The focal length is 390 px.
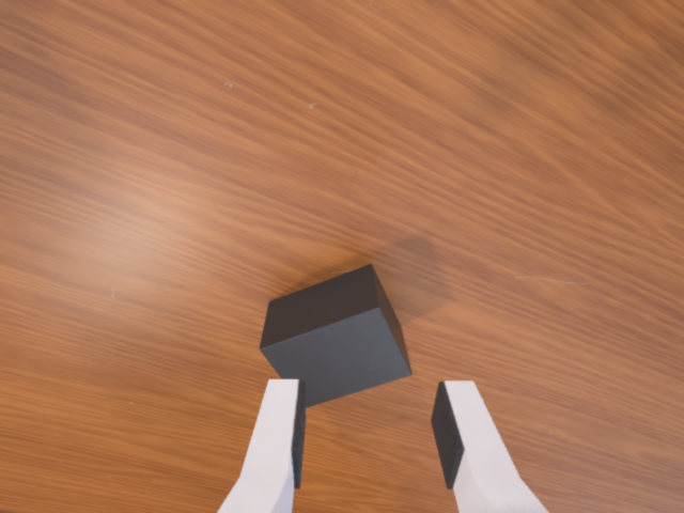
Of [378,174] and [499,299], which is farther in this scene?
[499,299]

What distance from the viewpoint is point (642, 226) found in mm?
185

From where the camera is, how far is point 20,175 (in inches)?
6.41

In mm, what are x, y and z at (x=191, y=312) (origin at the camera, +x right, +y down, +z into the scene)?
(-79, 30, 204)

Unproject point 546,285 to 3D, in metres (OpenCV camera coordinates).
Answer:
(0.107, 0.015, 0.202)

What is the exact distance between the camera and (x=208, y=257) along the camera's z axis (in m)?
0.19

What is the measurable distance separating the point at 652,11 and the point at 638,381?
211 millimetres

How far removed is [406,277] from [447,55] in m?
0.10

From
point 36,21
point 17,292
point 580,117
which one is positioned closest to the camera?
point 36,21

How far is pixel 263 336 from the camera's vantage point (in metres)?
0.18

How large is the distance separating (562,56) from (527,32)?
0.02m

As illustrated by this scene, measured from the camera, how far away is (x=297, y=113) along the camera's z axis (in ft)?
0.50

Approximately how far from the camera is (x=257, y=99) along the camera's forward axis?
15.0 cm

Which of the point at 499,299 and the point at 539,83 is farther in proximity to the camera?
the point at 499,299

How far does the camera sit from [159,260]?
18.7 cm

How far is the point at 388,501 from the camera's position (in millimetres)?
312

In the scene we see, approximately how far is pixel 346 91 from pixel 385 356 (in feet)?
0.37
